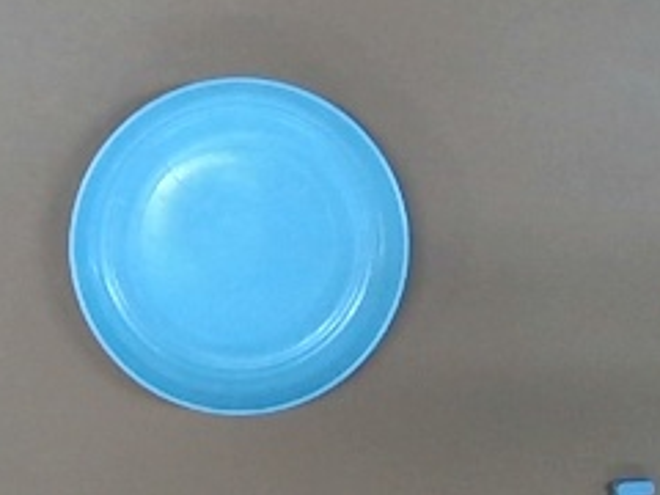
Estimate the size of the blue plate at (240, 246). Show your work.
Real span ~ 20.2 cm
Opposite edges: (67, 246), (411, 246)
Span in the image = 411 - 67 = 344 px
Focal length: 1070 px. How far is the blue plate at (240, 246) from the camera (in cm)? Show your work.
Distance = focal length * real span / span in the image = 1070 * 20.2 / 344 = 62.8 cm
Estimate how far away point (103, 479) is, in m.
0.66
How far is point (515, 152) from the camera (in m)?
0.66
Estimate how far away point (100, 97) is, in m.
0.65
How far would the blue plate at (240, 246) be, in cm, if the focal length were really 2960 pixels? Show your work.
Distance = focal length * real span / span in the image = 2960 * 20.2 / 344 = 173.8 cm
